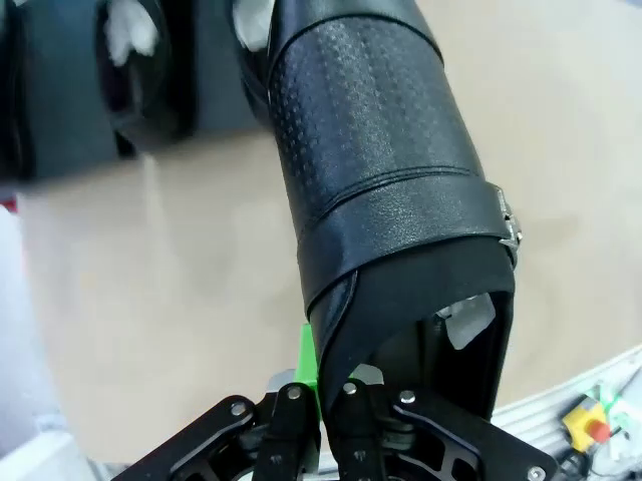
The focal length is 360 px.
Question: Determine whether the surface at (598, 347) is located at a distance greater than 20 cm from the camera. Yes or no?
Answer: Yes

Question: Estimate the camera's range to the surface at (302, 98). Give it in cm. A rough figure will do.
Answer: 11 cm

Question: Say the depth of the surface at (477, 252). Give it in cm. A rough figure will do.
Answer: 9 cm

